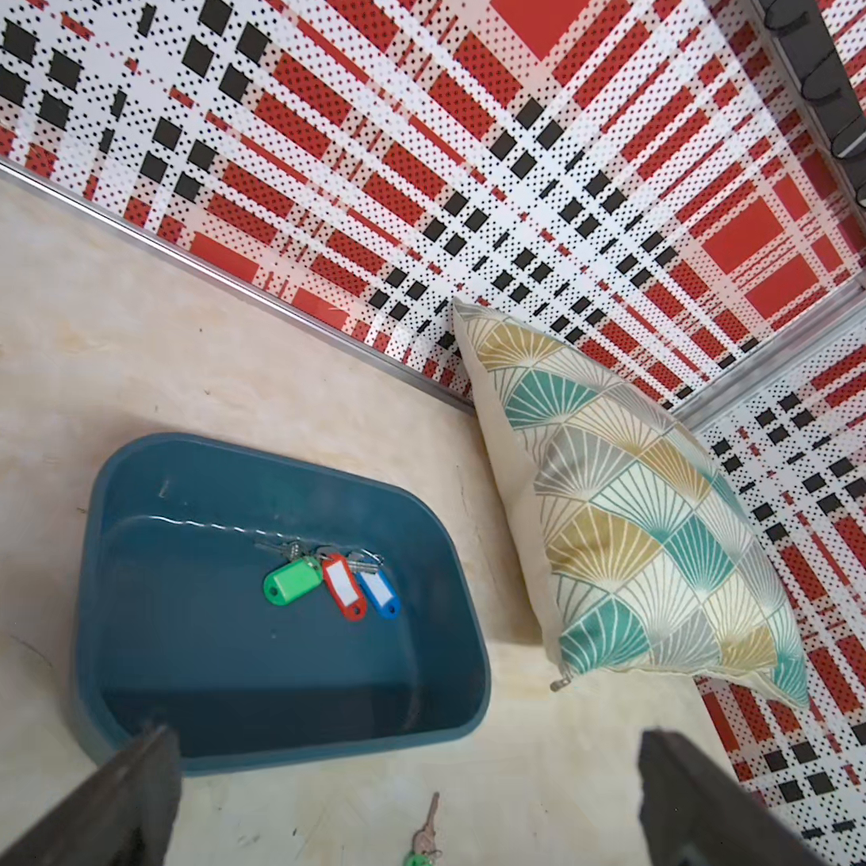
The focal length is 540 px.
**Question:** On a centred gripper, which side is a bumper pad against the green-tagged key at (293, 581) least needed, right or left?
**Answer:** right

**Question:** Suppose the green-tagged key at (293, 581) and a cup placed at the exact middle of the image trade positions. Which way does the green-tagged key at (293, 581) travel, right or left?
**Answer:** right

